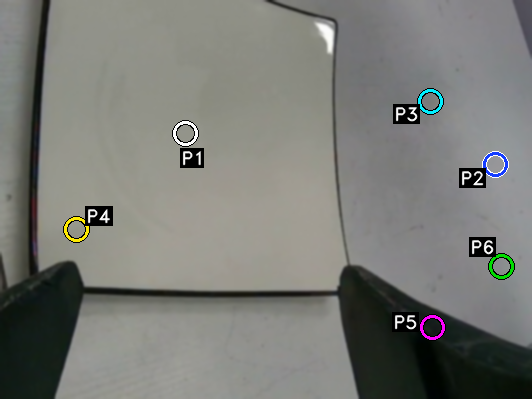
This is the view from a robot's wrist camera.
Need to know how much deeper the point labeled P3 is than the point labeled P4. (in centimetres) Approx. 25.8 cm
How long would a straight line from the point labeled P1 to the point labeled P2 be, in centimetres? Approx. 39.0 cm
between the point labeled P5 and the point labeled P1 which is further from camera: The point labeled P1
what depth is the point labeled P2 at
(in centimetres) Approx. 54.0 cm
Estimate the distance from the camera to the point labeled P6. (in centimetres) Approx. 50.5 cm
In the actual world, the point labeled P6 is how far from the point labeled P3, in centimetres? Approx. 18.5 cm
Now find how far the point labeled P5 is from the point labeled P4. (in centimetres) Approx. 18.9 cm
